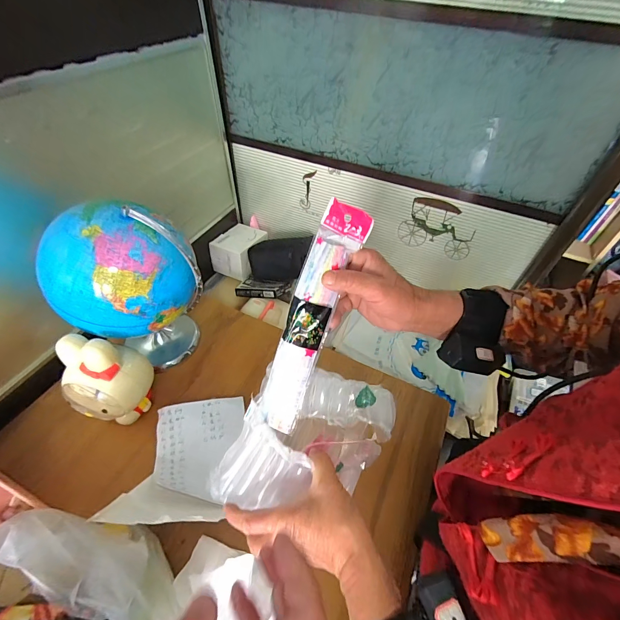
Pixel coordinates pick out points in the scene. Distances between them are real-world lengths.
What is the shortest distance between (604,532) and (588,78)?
680mm

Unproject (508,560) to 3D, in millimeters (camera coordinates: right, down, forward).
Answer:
(128, 162, 208)

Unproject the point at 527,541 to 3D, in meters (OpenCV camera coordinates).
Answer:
(0.138, 0.147, 0.204)

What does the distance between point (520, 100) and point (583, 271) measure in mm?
914

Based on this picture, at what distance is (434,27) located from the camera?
552 mm

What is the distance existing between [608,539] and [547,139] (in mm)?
691

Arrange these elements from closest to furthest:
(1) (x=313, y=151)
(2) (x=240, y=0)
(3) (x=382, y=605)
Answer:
(3) (x=382, y=605) < (2) (x=240, y=0) < (1) (x=313, y=151)

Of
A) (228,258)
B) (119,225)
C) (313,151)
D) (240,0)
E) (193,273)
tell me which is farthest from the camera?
(228,258)

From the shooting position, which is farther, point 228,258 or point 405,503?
point 228,258

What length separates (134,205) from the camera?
0.489m

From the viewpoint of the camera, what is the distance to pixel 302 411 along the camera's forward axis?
370 mm

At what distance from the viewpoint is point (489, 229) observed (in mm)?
755

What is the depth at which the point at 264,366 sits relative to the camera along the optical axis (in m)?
0.671

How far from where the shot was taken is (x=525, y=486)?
0.209 m

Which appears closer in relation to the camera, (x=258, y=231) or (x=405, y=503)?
(x=405, y=503)

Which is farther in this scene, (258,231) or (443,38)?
(258,231)

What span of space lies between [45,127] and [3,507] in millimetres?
622

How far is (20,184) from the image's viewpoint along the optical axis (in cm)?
57.6

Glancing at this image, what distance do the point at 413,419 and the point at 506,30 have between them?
681mm

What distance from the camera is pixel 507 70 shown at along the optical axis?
0.559 metres

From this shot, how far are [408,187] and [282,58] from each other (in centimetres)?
38.5

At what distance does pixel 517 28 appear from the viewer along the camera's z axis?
1.681 ft

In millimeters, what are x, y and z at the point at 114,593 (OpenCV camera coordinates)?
(-189, 273, 315)
